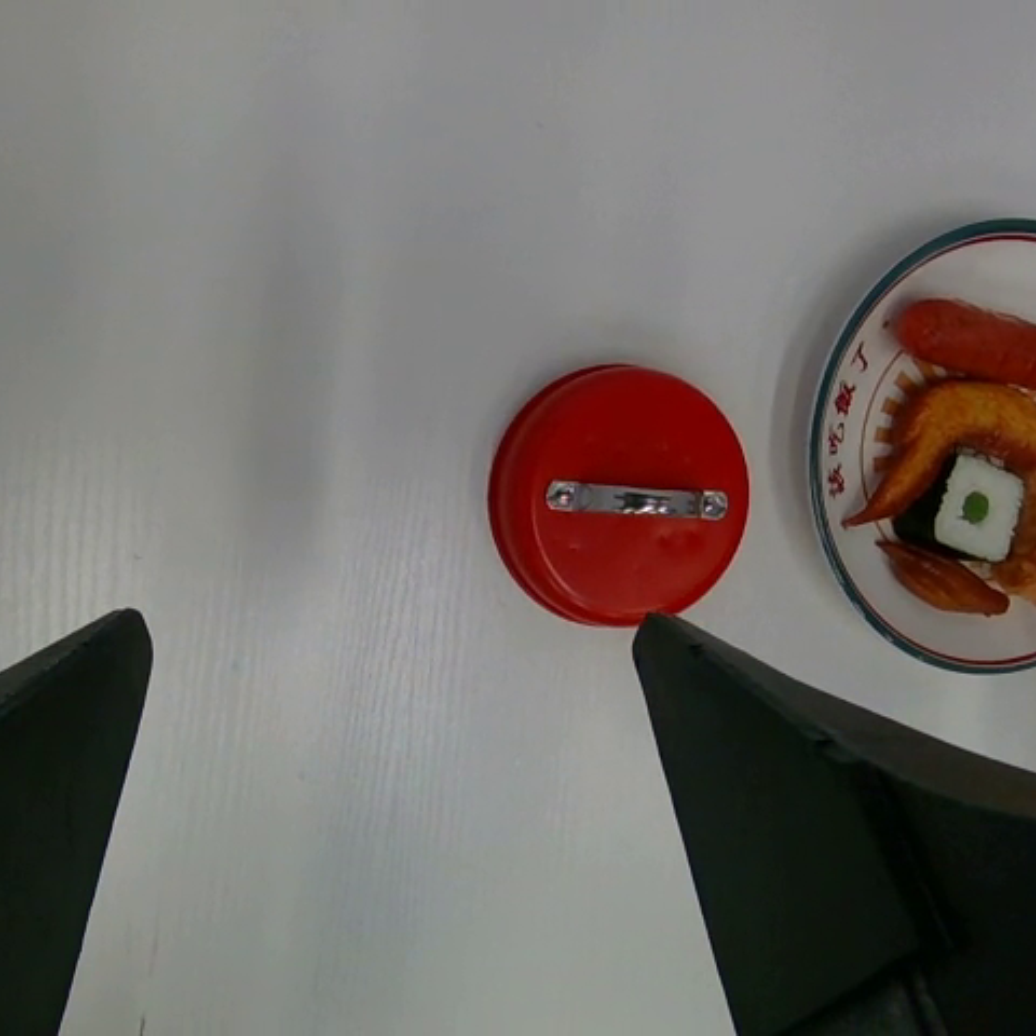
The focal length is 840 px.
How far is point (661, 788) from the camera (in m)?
0.375
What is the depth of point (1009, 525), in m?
0.365
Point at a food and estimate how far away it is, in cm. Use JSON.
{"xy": [970, 339], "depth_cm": 34.6}
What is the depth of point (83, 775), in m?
0.118
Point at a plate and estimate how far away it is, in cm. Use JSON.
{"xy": [1026, 268], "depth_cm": 36.9}
